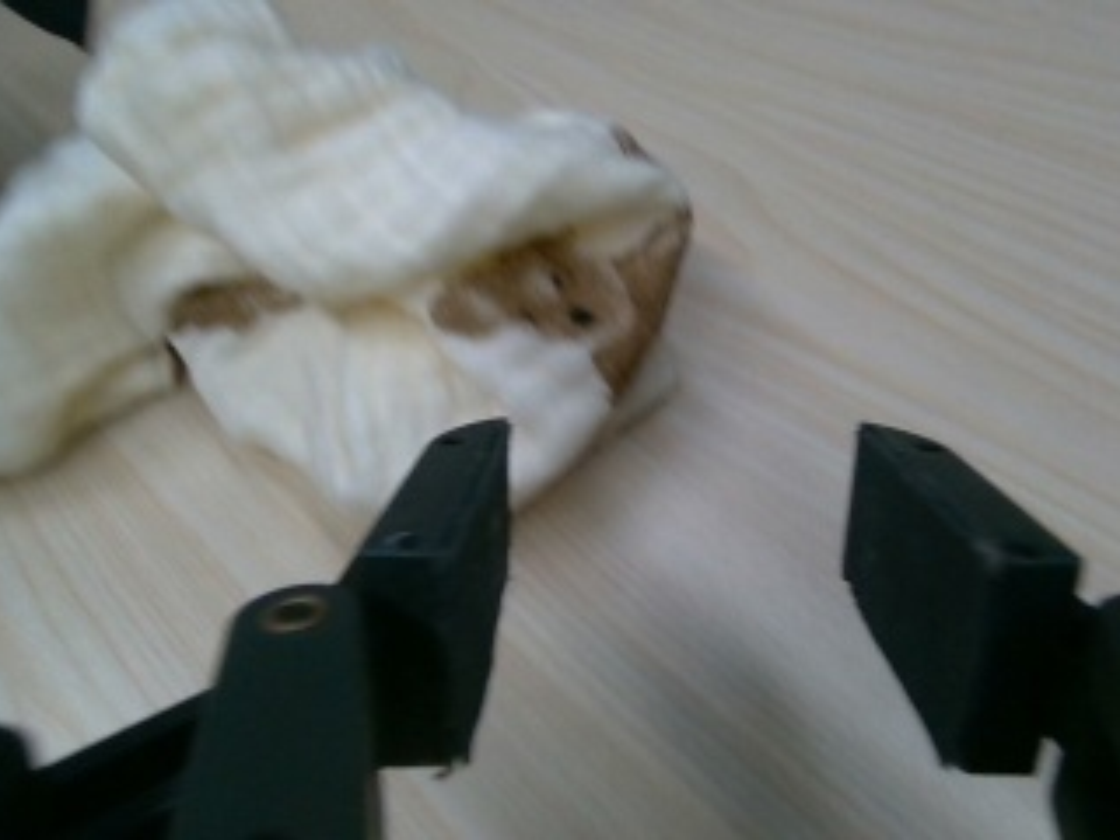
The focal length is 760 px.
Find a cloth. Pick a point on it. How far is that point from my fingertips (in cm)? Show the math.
Where the fingertips would meet: at (664, 464), depth ~ 11.2 cm
Cloth: at (302, 239), depth ~ 13.0 cm
Forward = object depth - fingertip depth = 13.0 - 11.2 = 1.8 cm
Right of the fingertips ~ -6.1 cm
Down from the fingertips ~ -3.8 cm
Straight-line distance = sqrt(forward**2 + right**2 + down**2) = sqrt(1.8**2 + (-6.1)**2 + (-3.8)**2) = 7.4 cm
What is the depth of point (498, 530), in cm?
8.4
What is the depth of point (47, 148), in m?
0.24
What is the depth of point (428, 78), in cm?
24.2
